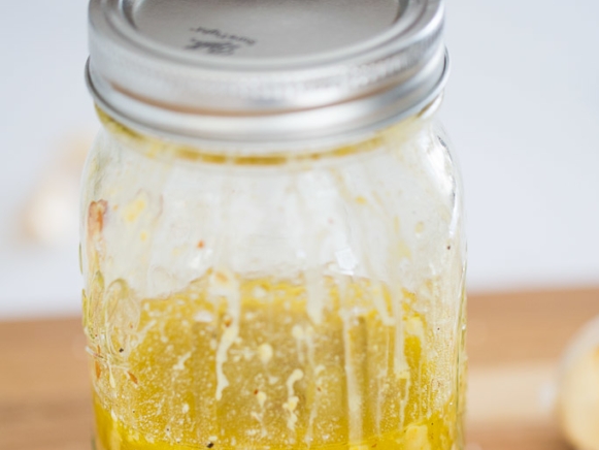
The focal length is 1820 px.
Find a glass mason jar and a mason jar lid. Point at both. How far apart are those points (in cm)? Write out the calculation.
Glass mason jar: pixel (275, 279), depth ~ 38.2 cm
Mason jar lid: pixel (266, 41), depth ~ 36.0 cm
Difference in the image plane ~ 4.6 cm
Depth difference = 38.2 - 36.0 = 2.2 cm
Straight-line distance = sqrt(difference in the image plane**2 + depth difference**2) = sqrt(4.6**2 + 2.2**2) = 5.1 cm
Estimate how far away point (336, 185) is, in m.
0.368
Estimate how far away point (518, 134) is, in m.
0.644
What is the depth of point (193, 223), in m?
0.369
